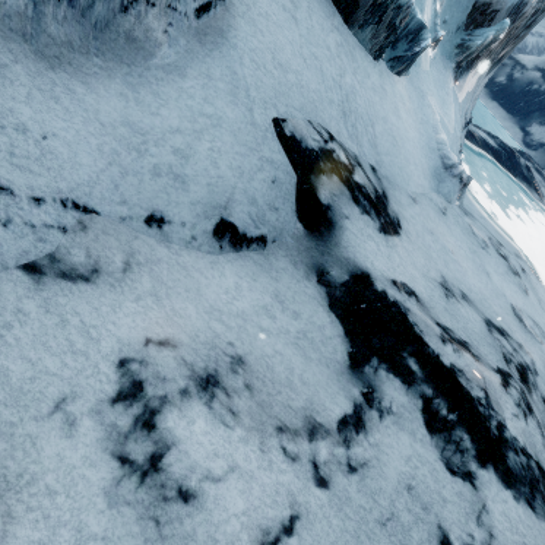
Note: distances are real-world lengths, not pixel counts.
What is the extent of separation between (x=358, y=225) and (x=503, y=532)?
11.5 ft

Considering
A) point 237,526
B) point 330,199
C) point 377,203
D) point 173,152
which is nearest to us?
point 237,526

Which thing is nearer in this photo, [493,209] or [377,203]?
[377,203]

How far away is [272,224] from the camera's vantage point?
5.03 metres

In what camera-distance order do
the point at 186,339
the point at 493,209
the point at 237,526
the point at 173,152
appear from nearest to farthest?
the point at 237,526
the point at 186,339
the point at 173,152
the point at 493,209

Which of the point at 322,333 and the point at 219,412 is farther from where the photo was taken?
the point at 322,333

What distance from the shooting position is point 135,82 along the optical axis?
4342 mm

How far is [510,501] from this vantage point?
4732mm

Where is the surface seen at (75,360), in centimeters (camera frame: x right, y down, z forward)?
(-122, 53, 290)

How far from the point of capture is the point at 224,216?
14.6ft

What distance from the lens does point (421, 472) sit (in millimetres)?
4212

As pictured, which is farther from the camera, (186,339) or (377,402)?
(377,402)

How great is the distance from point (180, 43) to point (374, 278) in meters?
3.39

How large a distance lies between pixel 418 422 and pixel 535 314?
6708mm

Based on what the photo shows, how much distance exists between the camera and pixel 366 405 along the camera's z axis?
431cm

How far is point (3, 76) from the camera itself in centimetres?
328

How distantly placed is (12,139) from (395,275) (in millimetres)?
4475

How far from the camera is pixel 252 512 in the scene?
3072 millimetres

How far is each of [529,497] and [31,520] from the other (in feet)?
15.5

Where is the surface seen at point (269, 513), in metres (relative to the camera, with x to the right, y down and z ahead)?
(-0.03, 1.55, 3.15)

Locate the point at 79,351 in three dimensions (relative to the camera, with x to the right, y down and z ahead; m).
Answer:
(-1.22, 0.49, 2.95)

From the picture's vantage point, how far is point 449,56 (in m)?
13.4

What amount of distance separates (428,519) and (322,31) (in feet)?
22.9
